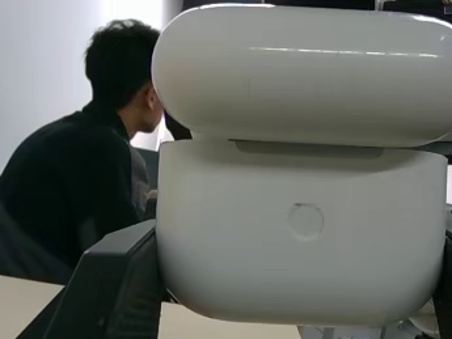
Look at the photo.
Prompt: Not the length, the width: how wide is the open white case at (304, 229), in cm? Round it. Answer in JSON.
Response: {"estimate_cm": 5}

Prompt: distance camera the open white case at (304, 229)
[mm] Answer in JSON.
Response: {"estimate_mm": 87}

